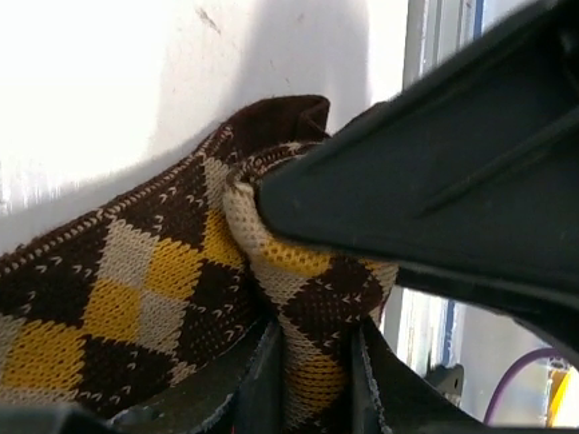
what's the gap in depth from the surface at column 134, row 334 to the surface at column 346, row 104
A rough figure will do. Answer: 8 cm
The surface at column 197, row 227 is how far from the camera? A rough figure will do. Answer: 13 cm
Checking: how far is the sock @ column 118, row 311 from my camera right now? A rough figure will do. Answer: 11 cm
